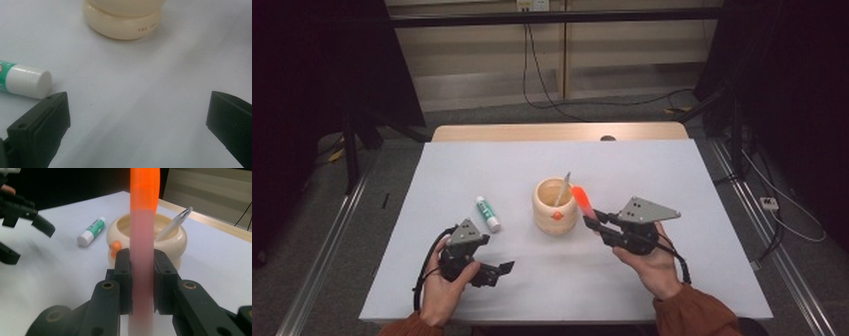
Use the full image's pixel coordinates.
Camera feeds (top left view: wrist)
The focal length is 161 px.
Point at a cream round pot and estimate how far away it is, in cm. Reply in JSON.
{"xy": [123, 18], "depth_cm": 17.1}
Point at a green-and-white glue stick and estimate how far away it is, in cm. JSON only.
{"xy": [5, 76], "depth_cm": 12.6}
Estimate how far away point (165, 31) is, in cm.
22.2
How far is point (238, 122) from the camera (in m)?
0.072
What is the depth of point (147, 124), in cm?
14.3
